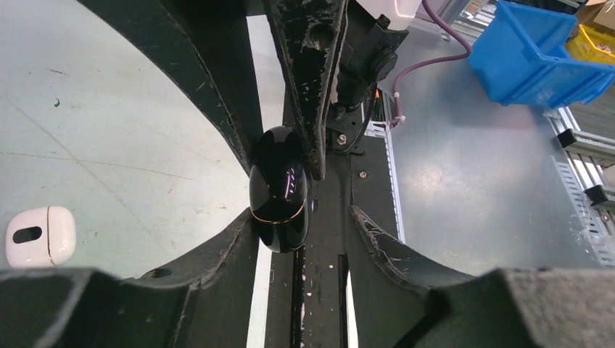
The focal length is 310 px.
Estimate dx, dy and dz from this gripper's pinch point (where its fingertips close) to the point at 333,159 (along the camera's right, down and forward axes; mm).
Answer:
(34, -37, 260)

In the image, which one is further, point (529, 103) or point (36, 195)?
point (529, 103)

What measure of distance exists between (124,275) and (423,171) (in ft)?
1.261

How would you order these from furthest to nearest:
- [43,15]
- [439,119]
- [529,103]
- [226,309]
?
[529,103]
[439,119]
[43,15]
[226,309]

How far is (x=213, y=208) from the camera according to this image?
33.3 cm

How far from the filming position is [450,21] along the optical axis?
66.9cm

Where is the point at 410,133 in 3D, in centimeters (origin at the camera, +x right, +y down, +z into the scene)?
(15.6, -6.4, 48.1)

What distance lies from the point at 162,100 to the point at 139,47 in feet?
1.066

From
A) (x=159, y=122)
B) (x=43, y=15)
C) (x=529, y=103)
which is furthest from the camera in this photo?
(x=529, y=103)

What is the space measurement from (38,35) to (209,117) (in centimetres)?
41.5

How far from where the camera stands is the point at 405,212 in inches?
15.85

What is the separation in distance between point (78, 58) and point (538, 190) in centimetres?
68.8

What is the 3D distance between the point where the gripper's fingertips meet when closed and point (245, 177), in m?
0.226

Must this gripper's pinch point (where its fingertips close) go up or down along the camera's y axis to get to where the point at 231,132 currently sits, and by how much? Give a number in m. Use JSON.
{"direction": "up", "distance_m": 0.034}

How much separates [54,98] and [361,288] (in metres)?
0.397

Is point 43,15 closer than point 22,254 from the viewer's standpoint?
No

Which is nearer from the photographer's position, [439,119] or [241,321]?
[241,321]

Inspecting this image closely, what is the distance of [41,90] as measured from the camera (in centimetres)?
34.0

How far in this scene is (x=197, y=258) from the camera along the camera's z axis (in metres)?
0.085

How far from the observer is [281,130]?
137mm

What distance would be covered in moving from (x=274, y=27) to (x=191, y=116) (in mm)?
327

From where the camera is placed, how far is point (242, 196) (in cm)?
35.0

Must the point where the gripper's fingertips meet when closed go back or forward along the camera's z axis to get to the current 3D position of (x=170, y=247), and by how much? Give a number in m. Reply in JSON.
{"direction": "forward", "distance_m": 0.152}

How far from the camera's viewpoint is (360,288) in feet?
0.374

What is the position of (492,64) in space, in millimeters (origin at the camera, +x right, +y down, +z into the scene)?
(341, -207, 577)

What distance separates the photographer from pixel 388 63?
352mm

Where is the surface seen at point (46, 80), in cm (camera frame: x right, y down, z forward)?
(-29.7, -10.6, 34.7)
